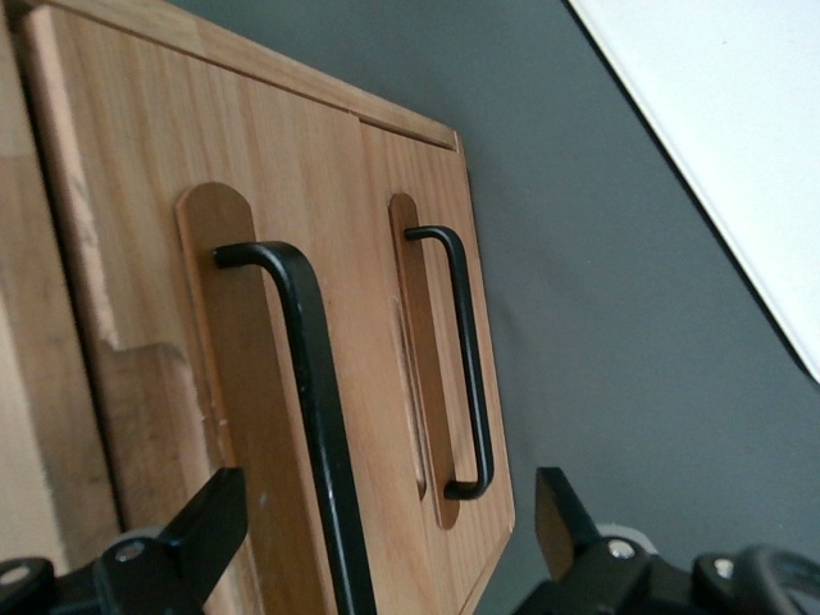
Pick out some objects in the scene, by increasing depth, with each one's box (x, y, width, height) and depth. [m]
wooden cabinet: [0, 12, 118, 561], 0.119 m
wooden cabinet: [15, 0, 497, 615], 0.148 m
white panel: [570, 0, 250, 381], 0.317 m

